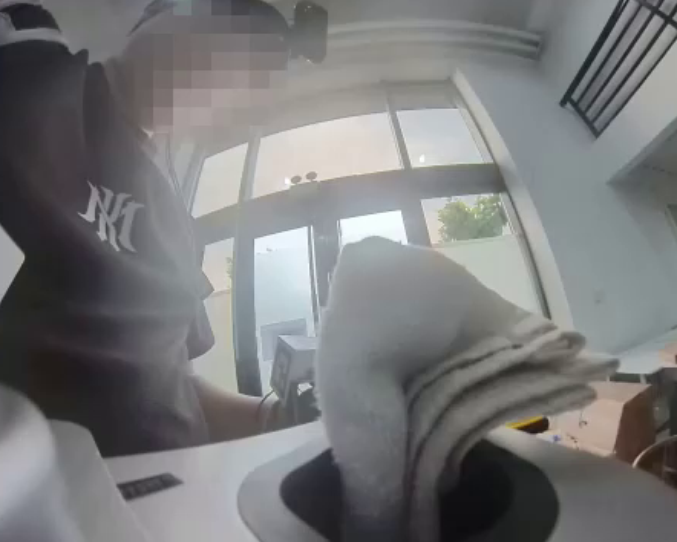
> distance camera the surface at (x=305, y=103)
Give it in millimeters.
about 2986 mm
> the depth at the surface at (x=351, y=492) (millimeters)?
about 60 mm
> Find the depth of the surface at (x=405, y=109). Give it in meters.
about 2.587 m
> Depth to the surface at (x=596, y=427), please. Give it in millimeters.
about 498 mm
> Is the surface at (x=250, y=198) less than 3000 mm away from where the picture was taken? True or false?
true
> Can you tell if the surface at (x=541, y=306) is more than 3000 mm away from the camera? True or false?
false
